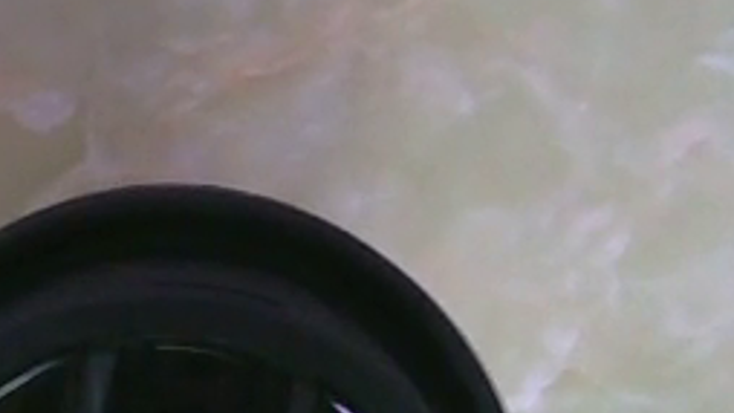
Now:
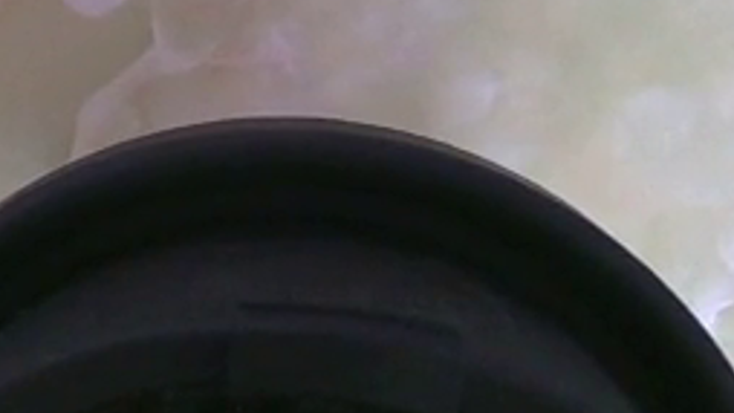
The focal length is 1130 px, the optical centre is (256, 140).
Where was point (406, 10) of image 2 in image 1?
[292, 135]
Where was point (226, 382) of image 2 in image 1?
[123, 346]
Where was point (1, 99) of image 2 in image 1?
out of view
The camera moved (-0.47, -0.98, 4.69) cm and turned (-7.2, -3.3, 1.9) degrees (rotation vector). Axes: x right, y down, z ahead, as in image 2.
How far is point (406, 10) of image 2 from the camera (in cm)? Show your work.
Same point in image 1: (292, 135)
Lens distortion: small
Without the rotation = (292, 135) rotated by (7.2, 3.3, -1.9) degrees = (355, -10)
Disparity in x = 355 - 406 = -51 px
Pixels from centre = 355 - 256 = 99 px
Depth = (focal length * move right - pixels from centre * move ahead) / disparity = (1130 * (-0.47) - 99 * 4.69) / (-51) = (-531.1 - 464.31) / (-51) = -995.41 / (-51) = 19.5 cm
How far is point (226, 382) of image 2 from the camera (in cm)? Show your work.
Same point in image 1: (123, 346)
Lens distortion: small
Without the rotation = (123, 346) rotated by (7.2, 3.3, -1.9) degrees = (195, 204)
Disparity in y = 204 - 382 = -178 px
Pixels from centre = 204 - 140 = 64 px
Depth = (focal length * move down - pixels from centre * move ahead) / disparity = (1130 * (-0.98) - 64 * 4.69) / (-178) = (-1107.4 - 300.16) / (-178) = -1407.56 / (-178) = 7.9 cm
